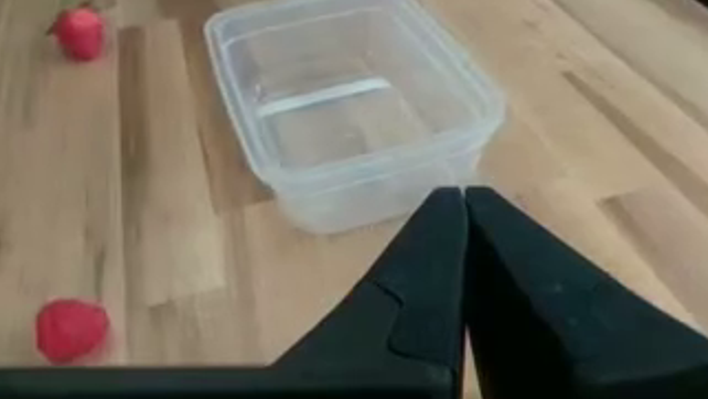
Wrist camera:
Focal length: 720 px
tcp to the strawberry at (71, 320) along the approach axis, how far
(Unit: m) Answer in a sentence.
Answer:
Measured along the approach axis, the fingertips are short of the strawberry at (71, 320) by 0.139 m.
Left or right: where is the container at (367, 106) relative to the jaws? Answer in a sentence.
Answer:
To reach the container at (367, 106), the hand has to go left.
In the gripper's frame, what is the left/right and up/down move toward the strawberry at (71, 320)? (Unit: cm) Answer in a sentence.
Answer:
In the gripper's frame, pointing the fingers straight at the strawberry at (71, 320) calls for a shift of 14.4 cm to the left and 13.0 cm down.
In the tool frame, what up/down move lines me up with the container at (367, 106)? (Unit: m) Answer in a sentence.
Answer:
In the gripper's frame, the vertical correction needed to align with the container at (367, 106) is 0.104 m down.
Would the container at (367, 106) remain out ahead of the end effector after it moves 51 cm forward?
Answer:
no
